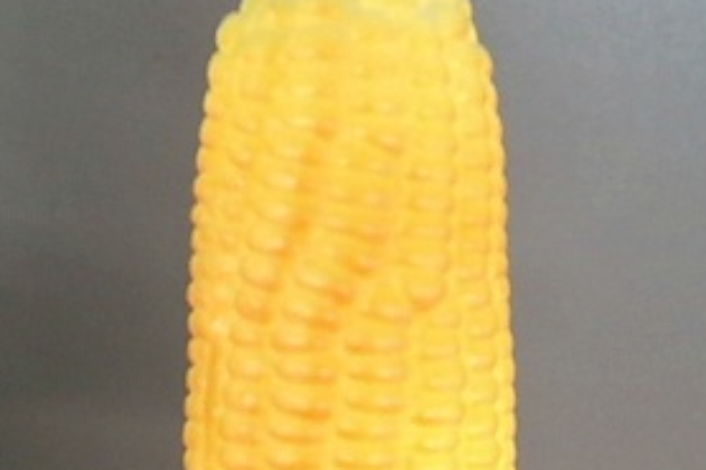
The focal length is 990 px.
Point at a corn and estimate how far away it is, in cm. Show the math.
Position in the image: (349, 435)
Edges: (191, 351), (511, 351)
Size in the image = 511 - 191 = 320 px
True size ~ 4.4 cm
Distance = focal length * true size / size in the image = 990 * 4.4 / 320 = 13.6 cm
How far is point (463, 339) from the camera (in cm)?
12.9
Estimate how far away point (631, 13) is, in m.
0.359
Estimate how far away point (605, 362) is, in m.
0.409
